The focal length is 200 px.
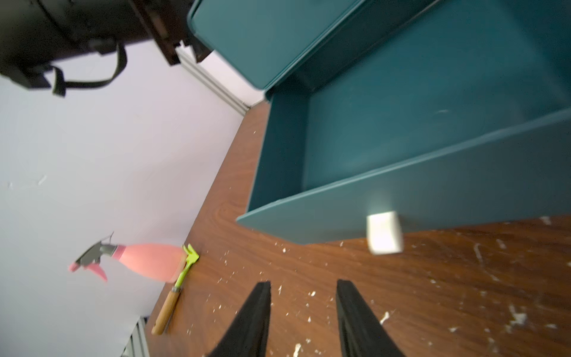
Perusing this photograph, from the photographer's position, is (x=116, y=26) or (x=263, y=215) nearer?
(x=263, y=215)

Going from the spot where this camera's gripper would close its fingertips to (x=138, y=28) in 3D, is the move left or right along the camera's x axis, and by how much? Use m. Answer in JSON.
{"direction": "left", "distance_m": 0.140}

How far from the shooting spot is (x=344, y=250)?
23.3 centimetres

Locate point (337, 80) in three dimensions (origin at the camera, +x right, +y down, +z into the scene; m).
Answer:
(0.053, -0.105, 0.227)

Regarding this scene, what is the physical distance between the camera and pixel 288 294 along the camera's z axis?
0.261 metres

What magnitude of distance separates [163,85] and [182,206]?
1.194ft

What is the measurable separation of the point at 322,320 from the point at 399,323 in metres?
0.079

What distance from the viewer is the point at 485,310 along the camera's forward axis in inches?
5.53

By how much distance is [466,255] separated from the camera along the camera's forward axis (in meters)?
0.159

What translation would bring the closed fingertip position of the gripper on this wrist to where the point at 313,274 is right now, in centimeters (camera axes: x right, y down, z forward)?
(2.2, 5.9, 15.4)

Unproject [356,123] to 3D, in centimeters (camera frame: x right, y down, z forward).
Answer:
(6.1, -4.8, 18.7)

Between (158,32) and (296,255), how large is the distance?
0.904 feet

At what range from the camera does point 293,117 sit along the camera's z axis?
214mm

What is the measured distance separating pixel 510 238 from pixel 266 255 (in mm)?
277

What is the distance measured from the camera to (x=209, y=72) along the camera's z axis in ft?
2.336

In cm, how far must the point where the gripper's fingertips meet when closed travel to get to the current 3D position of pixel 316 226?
4.9

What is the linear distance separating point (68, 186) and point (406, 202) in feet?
2.409

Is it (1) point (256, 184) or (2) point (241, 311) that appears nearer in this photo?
(2) point (241, 311)

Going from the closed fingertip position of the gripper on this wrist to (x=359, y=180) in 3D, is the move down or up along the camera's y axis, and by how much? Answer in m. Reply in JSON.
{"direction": "up", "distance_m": 0.051}

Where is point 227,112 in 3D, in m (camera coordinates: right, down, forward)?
(-0.247, -0.240, 0.771)

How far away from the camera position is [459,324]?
5.72 inches

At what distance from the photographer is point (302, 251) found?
0.275m

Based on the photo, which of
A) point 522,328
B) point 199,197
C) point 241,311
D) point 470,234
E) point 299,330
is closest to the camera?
point 241,311

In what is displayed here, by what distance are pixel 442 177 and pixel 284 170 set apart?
12.6 cm

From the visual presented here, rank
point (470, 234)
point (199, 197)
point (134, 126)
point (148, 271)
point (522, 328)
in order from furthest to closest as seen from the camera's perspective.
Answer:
point (199, 197) > point (134, 126) > point (148, 271) > point (470, 234) > point (522, 328)

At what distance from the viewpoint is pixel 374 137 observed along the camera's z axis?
0.557 ft

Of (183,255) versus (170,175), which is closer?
(183,255)
